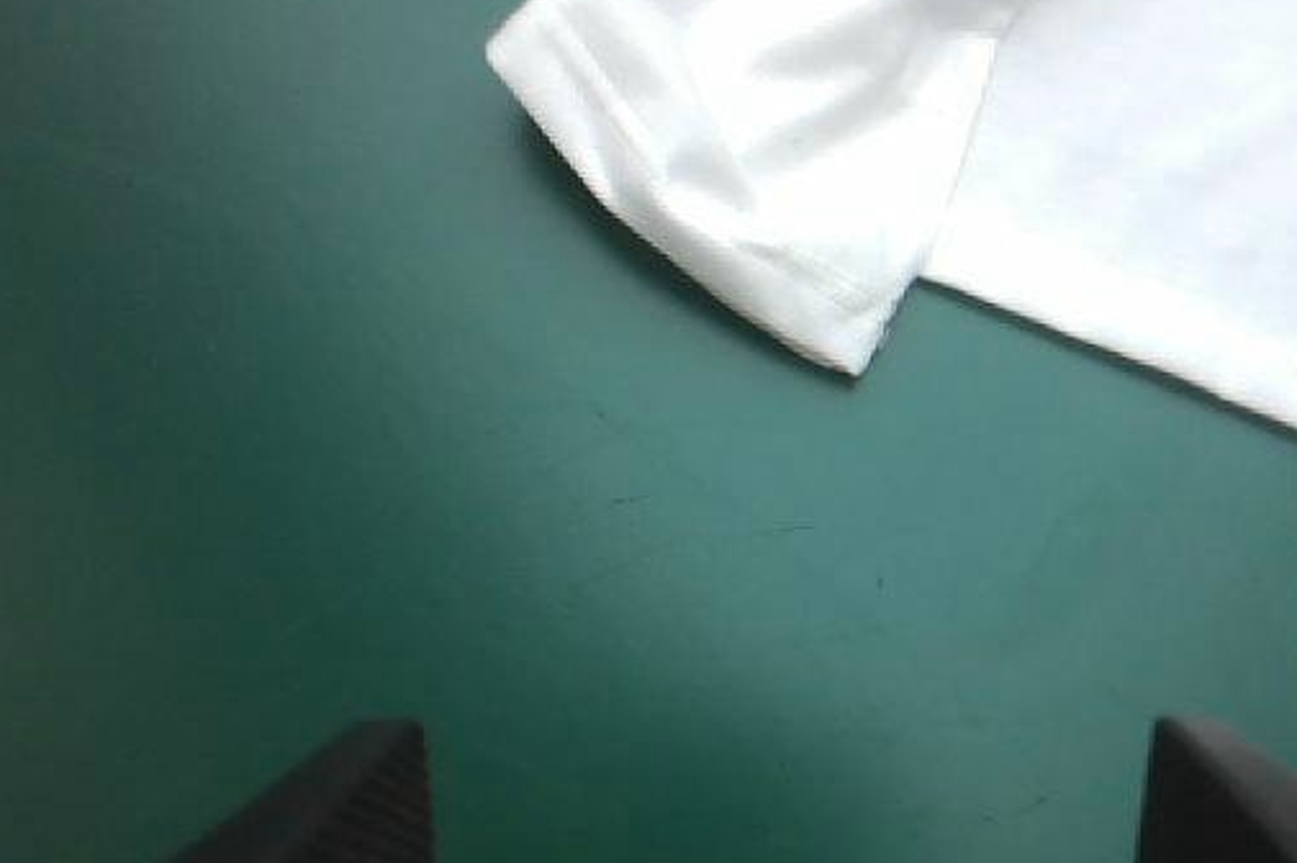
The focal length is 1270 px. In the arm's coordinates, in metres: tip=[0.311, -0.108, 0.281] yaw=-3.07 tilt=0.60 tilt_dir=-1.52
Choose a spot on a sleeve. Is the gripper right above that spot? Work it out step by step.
Sleeve: pixel (743, 152)
Where the gripper would land: (785, 786)
Offset right in the picture ≈ -0.007 m
Offset up in the picture ≈ 0.156 m
Picture right, in the arm's axes = (cos(yaw), sin(yaw)) = (cos(-3.07), sin(-3.07)) = (-0.997, -0.072)
Picture up, in the arm's axes = (-sin(yaw), cos(yaw)) = (0.072, -0.997)
Move = offset right × picture right + offset up × picture up = -0.007 × (-0.997, -0.072) + 0.156 × (0.072, -0.997) = (0.018, -0.155) m
Target = tip + move = (0.311, -0.108) + (0.018, -0.155) = (0.329, -0.263) m
Length of the move = √(0.018² + (-0.155)²) = 0.156 m
Lined up (within 0.02 m)? 0.156 ≥ 0.02, so no
